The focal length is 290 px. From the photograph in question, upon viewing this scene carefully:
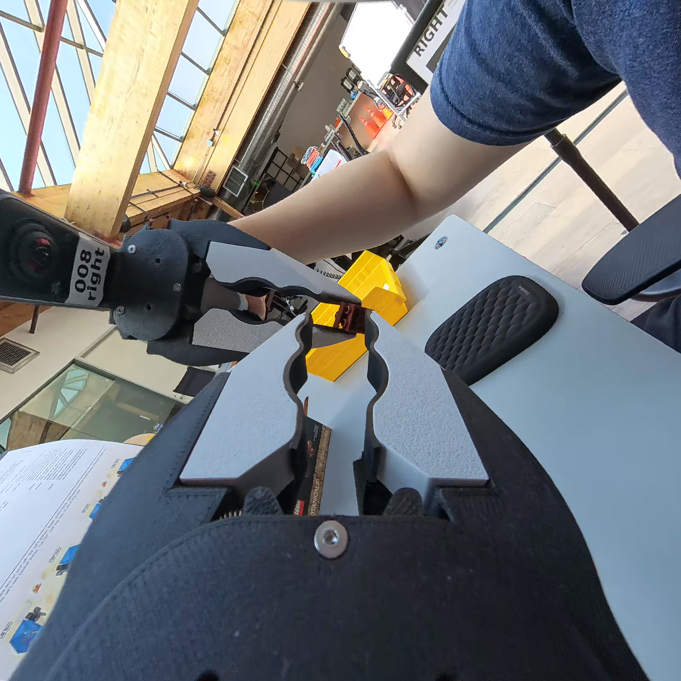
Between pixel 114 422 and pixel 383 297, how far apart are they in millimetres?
4801

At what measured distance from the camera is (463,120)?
22.9 centimetres

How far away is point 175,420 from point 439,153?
302 mm

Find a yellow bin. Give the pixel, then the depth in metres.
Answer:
(372, 291), 0.566 metres

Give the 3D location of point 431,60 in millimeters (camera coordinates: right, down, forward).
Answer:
(208, -637, 650)

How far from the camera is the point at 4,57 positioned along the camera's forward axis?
11.678ft

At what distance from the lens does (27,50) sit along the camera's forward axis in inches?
146.57

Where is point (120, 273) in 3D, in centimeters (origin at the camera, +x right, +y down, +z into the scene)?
(-14.3, -4.3, 18.5)

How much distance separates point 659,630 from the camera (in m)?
0.181

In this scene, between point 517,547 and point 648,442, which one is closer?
point 517,547

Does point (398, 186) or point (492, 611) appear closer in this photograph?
point (492, 611)

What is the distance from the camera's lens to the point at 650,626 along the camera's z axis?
0.184 meters

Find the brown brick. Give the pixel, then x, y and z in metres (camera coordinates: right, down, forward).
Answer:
[346, 317], at (0.004, -0.014, 0.172)

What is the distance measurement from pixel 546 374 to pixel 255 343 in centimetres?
31.7

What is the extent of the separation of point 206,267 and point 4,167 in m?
5.968

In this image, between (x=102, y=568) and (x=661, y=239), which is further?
(x=661, y=239)

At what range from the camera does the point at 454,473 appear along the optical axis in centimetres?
6.4

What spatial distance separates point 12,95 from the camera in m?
3.790

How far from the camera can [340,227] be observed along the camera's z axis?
0.976 feet
